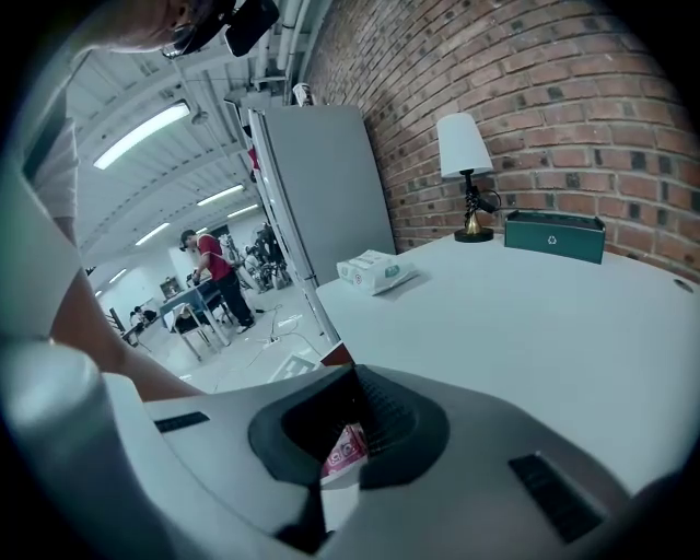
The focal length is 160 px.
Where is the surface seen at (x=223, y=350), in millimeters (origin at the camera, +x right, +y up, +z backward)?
(-1586, -870, -1634)

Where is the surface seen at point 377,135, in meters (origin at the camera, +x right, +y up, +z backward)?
(0.144, 0.826, -0.756)

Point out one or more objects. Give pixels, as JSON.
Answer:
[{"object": "pink packet", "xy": [343, 451]}]

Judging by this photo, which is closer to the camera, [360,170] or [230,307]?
[360,170]

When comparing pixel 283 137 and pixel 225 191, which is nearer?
pixel 283 137

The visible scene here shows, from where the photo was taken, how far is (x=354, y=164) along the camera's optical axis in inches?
29.54

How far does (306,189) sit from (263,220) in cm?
458.5

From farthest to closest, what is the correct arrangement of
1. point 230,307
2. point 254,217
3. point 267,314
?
point 254,217 → point 267,314 → point 230,307

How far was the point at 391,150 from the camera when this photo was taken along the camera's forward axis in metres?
0.737

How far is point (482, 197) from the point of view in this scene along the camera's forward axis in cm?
41.9

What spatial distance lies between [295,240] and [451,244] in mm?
636

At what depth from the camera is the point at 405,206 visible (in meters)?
0.845

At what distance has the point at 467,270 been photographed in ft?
1.005

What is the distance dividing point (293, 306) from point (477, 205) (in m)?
2.292

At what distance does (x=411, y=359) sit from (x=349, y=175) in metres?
0.854

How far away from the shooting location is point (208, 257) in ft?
5.224

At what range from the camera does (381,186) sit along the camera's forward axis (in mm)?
841

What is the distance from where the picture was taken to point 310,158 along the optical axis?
0.655 metres
